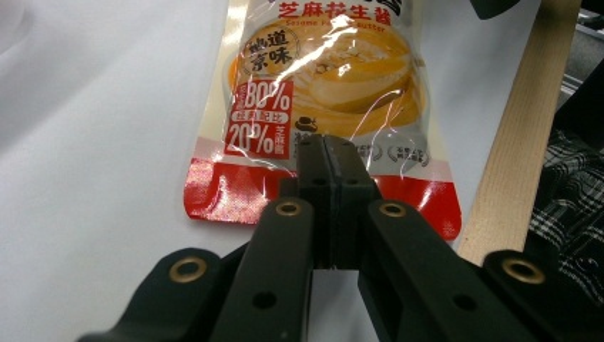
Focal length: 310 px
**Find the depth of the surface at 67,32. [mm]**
134

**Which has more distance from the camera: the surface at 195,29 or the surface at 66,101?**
surface at 195,29

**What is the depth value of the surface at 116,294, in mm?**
92

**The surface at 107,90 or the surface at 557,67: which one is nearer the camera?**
surface at 107,90

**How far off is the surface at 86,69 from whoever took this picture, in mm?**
127

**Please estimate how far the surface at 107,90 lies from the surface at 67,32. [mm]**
39

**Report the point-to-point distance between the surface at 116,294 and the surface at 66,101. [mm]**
78

